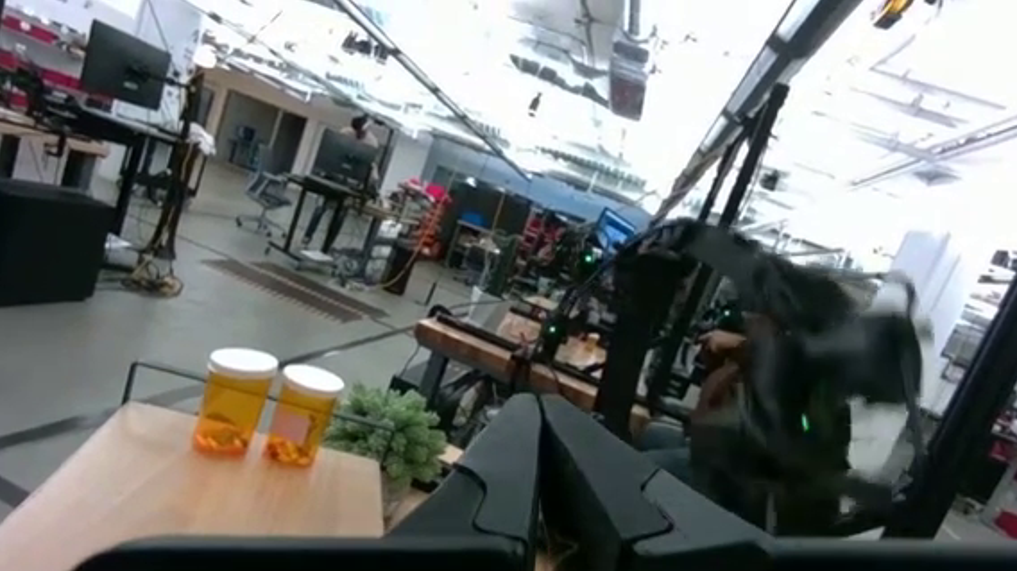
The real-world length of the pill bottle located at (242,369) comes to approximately 3.0 inches.
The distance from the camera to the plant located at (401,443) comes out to 25.2 inches.
